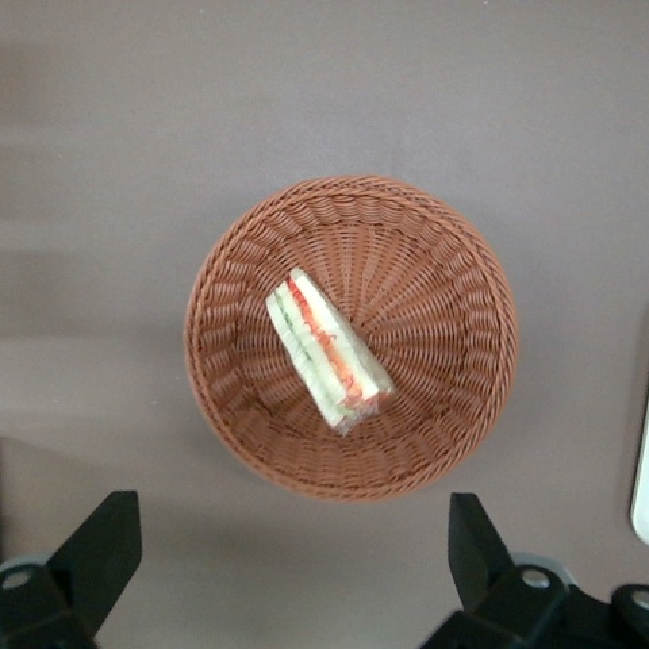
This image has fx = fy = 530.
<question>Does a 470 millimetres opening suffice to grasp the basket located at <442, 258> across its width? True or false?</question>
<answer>true</answer>
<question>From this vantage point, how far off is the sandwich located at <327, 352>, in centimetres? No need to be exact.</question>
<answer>42 centimetres</answer>
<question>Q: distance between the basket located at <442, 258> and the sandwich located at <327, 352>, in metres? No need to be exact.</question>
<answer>0.15 metres</answer>
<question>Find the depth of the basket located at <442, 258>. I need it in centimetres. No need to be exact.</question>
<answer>48 centimetres</answer>
